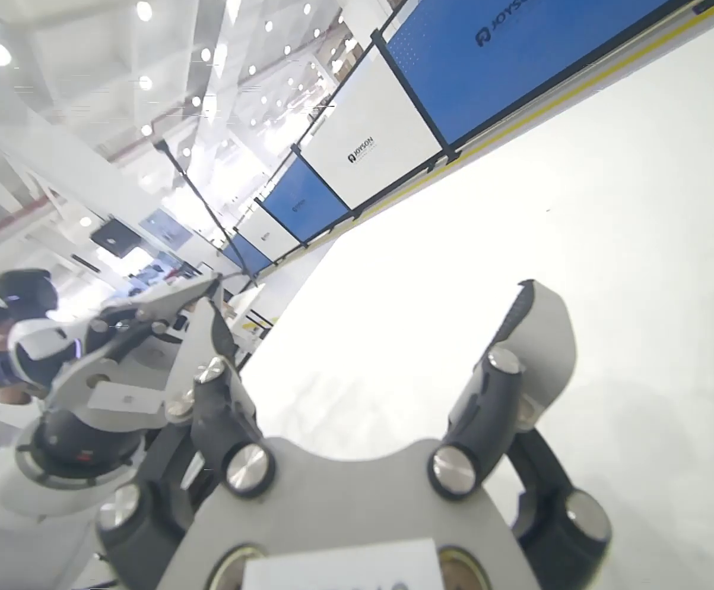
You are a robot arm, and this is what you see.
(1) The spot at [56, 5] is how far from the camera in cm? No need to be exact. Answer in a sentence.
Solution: Along the camera's viewing axis, the spot at [56, 5] is 350cm out.
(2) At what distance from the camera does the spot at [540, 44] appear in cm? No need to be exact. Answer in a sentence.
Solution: The depth of the spot at [540, 44] is 157cm.
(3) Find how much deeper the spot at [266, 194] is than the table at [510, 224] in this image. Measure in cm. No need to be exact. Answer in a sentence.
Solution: Seen from the camera, the spot at [266, 194] lies further off than the table at [510, 224] by about 326cm.
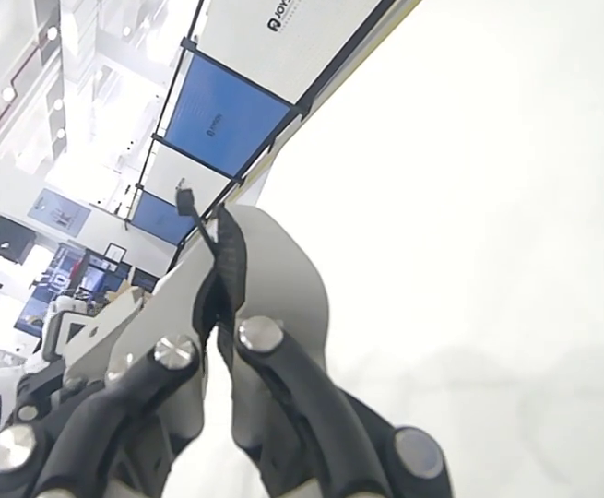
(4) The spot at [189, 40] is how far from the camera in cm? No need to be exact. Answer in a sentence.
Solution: Along the camera's viewing axis, the spot at [189, 40] is 283cm out.
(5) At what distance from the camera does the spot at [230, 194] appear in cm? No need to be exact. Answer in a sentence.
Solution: The depth of the spot at [230, 194] is 421cm.
